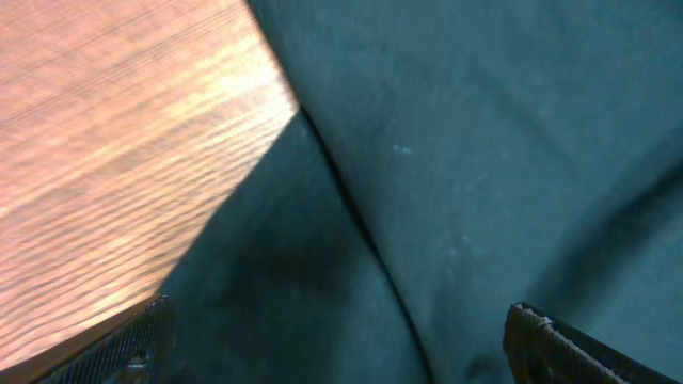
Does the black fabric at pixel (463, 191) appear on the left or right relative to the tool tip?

That's right.

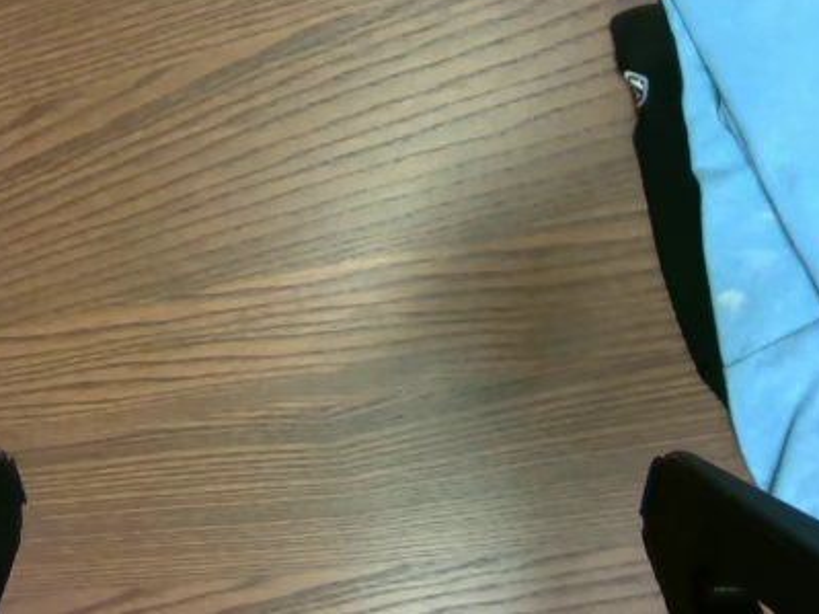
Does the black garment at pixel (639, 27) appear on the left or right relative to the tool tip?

That's right.

